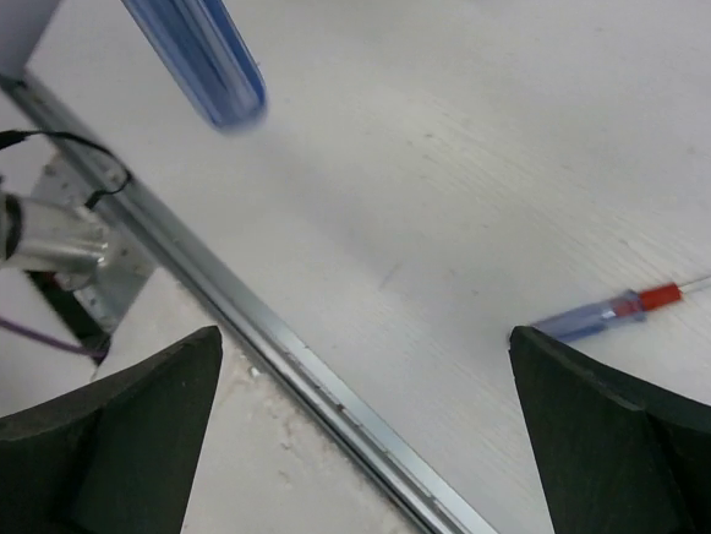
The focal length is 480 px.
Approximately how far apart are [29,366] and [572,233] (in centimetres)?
53.3

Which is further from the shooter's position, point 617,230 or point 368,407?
point 368,407

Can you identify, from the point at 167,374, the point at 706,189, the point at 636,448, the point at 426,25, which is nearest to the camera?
the point at 636,448

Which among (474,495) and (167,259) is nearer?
(474,495)

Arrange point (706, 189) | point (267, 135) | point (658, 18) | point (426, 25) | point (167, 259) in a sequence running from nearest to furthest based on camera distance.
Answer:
point (706, 189), point (658, 18), point (426, 25), point (267, 135), point (167, 259)

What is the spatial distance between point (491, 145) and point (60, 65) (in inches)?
19.72

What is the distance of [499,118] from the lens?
33.7cm

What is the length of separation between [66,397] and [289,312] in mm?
296

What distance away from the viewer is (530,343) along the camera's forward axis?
0.423 feet

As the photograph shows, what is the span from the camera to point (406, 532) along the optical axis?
32.8 centimetres

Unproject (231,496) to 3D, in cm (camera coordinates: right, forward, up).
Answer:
(-9.9, 38.7, -18.4)

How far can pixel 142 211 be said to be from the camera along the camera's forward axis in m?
0.472

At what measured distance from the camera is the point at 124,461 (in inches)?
3.65

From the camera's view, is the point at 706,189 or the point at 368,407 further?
the point at 368,407

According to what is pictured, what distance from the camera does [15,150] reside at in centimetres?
55.1

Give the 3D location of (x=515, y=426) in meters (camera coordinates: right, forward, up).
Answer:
(0.105, 0.311, -0.105)

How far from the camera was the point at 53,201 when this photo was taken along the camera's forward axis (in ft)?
1.685

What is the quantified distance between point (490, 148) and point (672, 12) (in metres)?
0.139

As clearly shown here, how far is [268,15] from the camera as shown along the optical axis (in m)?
0.433

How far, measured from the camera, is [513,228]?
32.5 cm

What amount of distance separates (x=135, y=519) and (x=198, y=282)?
35.1cm

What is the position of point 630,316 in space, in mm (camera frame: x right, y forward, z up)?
(166, 284, -30)

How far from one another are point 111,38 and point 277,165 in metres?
0.273
